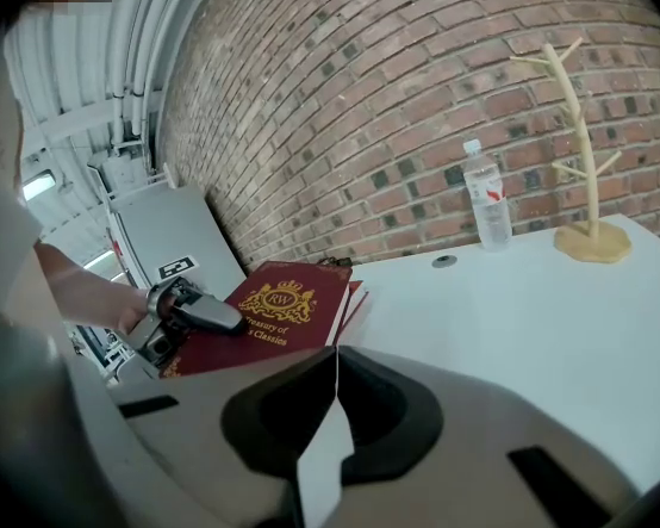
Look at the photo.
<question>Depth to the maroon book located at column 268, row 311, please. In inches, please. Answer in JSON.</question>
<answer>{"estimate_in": 7.7}</answer>
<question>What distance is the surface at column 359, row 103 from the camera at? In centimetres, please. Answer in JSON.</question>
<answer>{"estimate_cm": 36.4}</answer>
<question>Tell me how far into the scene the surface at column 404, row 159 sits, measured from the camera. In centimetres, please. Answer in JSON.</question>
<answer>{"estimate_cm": 38.5}</answer>
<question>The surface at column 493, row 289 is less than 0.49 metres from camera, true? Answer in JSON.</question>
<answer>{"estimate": true}</answer>
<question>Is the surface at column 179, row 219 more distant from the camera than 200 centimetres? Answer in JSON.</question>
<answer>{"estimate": false}</answer>
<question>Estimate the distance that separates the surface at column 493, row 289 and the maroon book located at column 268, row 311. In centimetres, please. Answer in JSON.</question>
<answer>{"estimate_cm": 33.6}</answer>
